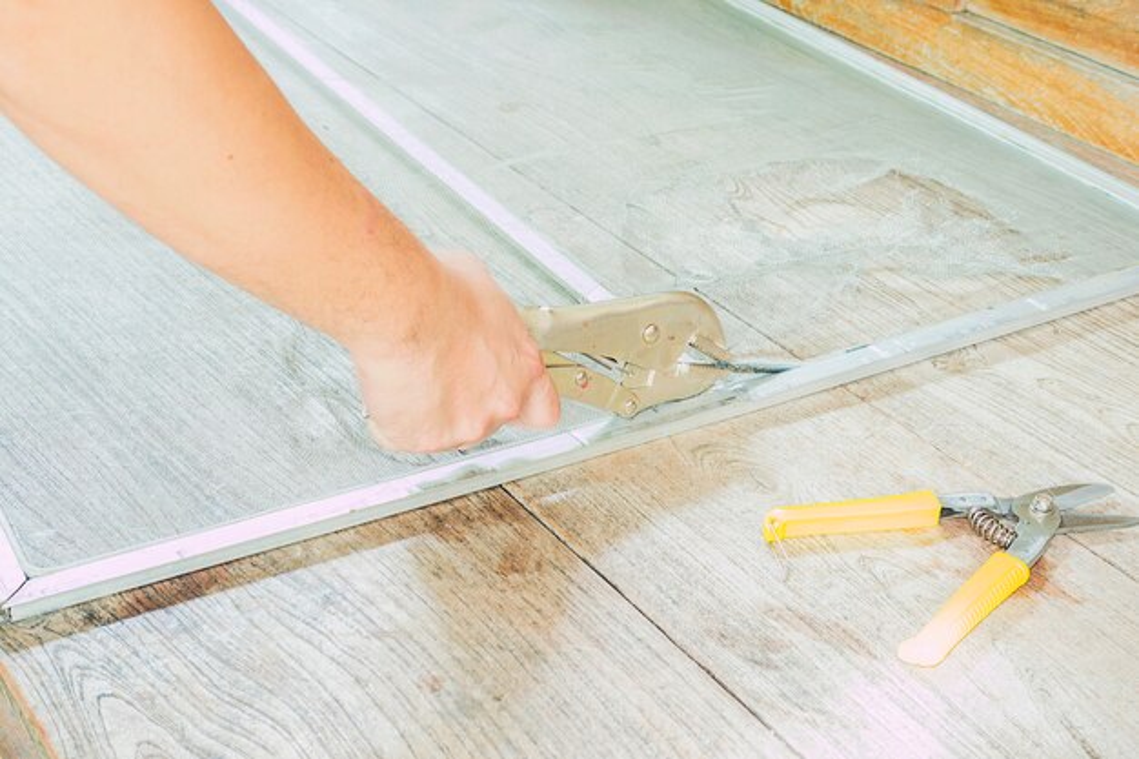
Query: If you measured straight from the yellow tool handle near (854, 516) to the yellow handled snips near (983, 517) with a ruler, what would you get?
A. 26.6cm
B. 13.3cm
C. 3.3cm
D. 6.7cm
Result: D
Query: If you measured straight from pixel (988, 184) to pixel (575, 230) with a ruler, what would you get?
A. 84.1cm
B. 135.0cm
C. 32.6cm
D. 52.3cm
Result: C
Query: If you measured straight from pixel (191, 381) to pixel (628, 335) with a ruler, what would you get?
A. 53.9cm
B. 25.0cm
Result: B
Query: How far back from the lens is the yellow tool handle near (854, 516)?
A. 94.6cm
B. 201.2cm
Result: A
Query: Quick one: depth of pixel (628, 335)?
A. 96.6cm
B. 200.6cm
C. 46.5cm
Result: A
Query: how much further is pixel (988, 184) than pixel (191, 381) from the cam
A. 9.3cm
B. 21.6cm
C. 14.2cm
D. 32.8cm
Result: D
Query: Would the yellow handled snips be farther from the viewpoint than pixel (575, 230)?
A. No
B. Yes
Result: A
